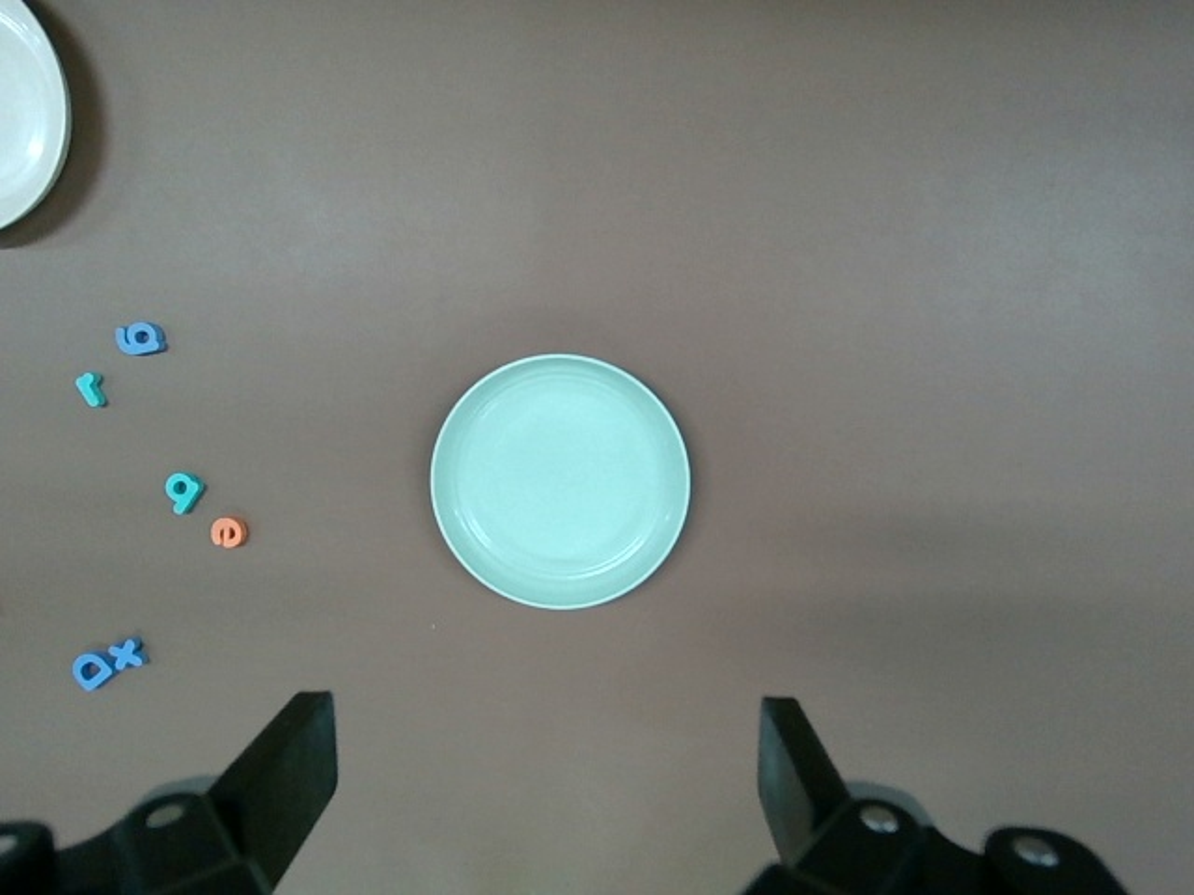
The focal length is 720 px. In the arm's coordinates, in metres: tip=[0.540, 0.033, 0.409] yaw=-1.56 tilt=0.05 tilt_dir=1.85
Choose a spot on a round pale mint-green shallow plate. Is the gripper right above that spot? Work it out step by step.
Round pale mint-green shallow plate: at (562, 457)
Going straight down, the gripper lands at: (607, 459)
Gap right in the image ≈ -0.036 m
Gap up in the image ≈ 0.001 m
Image right, in the arm's axes = (cos(yaw), sin(yaw)) = (cos(-1.56), sin(-1.56)) = (0.011, -1.000)
Image up, in the arm's axes = (-sin(yaw), cos(yaw)) = (1.000, 0.011)
Move = gap right * image right + gap up * image up = -0.036 * (0.011, -1.000) + 0.001 * (1.000, 0.011) = (0.001, 0.036) m
Goal = tip + move = (0.540, 0.033) + (0.001, 0.036) = (0.541, 0.069) m
Length of the move = sqrt(0.001^2 + 0.036^2) = 0.036 m
Lined up (within 0.02 m)? 0.036 >= 0.02, so no
